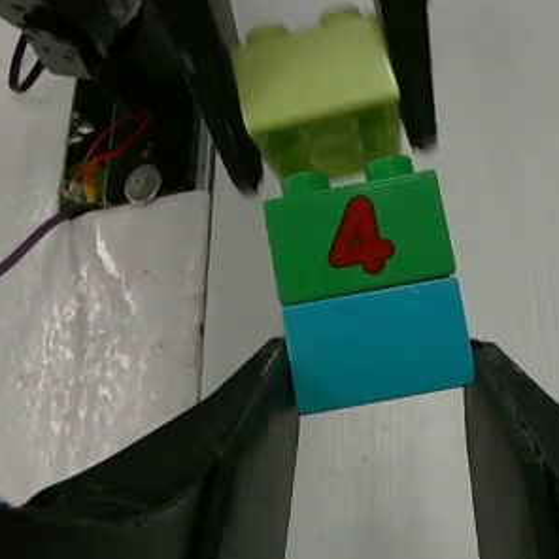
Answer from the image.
(1) Taking the dark green brick at (x=403, y=199) as the starting point, is the cyan lego at (x=386, y=344) up or down in the frame? Return JSON.
Solution: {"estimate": "down"}
(2) The yellow-green brick at (x=316, y=89) is fixed in place; which horizontal direction should the dark green brick at (x=403, y=199) be shifted to reach it? Return JSON.
Solution: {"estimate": "left"}
(3) To drag the dark green brick at (x=403, y=199) across to the yellow-green brick at (x=316, y=89), does it go up or down in the image? Return JSON.
Solution: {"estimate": "up"}
(4) Based on the image, is the cyan lego at (x=386, y=344) less than 0.3in across? Return JSON.
Solution: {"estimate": false}
(5) Looking at the gripper camera image, is the dark green brick at (x=403, y=199) wider than 1.4in? Return JSON.
Solution: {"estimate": false}
(6) Must the cyan lego at (x=386, y=344) go left or right to be in the horizontal centre of the picture? Return JSON.
Solution: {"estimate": "left"}
